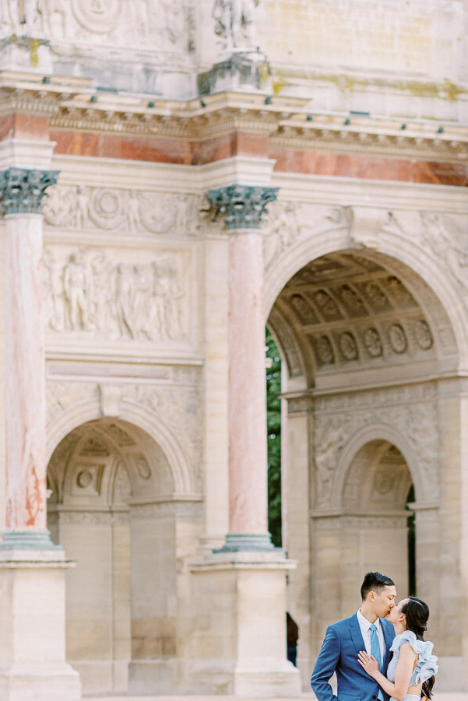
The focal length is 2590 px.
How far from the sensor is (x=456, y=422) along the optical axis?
49581 millimetres

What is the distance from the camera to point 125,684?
4837 cm

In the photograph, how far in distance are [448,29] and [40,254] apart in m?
10.6

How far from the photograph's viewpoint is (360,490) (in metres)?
53.4

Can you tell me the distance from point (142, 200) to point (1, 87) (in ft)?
14.0

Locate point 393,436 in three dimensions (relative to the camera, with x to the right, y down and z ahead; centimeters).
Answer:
(316, 171, 5137)

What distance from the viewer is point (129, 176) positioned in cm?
4655

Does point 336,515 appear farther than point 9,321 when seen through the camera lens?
Yes

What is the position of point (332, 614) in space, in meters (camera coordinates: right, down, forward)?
(1.99, 5.36, 52.72)

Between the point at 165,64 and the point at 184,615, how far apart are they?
995 centimetres

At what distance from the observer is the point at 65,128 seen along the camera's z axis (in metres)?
45.7

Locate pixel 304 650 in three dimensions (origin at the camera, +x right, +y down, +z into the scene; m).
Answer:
(1.43, 6.15, 53.13)

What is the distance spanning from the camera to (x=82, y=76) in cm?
4555

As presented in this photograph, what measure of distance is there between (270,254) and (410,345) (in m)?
4.73

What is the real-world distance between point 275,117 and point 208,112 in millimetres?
1234

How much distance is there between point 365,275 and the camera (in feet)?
167

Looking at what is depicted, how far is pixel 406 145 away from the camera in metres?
48.8

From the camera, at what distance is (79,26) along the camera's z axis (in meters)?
46.4

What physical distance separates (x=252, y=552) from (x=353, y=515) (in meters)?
8.02

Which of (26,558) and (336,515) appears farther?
(336,515)

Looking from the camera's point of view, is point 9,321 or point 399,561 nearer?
point 9,321
